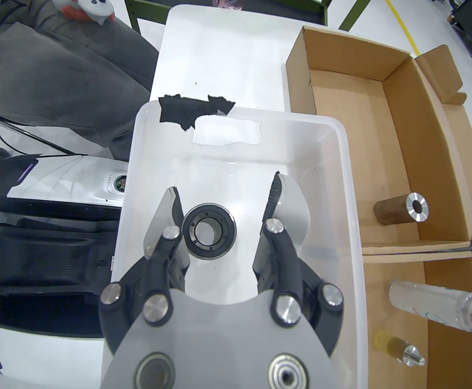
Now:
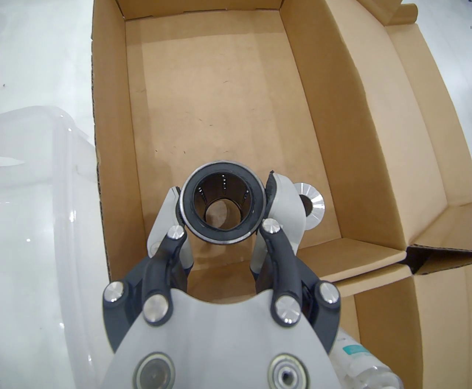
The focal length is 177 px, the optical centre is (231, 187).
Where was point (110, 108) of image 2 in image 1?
hidden
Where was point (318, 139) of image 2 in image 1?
[407, 172]
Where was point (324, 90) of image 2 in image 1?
[418, 141]
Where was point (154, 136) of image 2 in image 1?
hidden
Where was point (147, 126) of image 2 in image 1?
hidden
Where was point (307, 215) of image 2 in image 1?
[419, 213]
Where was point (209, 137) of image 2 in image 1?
hidden
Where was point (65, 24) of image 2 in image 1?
[243, 55]
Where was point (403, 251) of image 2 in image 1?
[467, 241]
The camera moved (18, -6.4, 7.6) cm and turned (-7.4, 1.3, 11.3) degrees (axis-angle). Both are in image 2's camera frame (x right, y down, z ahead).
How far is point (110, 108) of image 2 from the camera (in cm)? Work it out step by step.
In image 1: hidden, so can't triangulate
Estimated depth: about 14.3 cm
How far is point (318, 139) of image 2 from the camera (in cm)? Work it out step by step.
In image 1: (407, 172)
Lens distortion: too large to triangulate
Estimated depth: about 20.0 cm
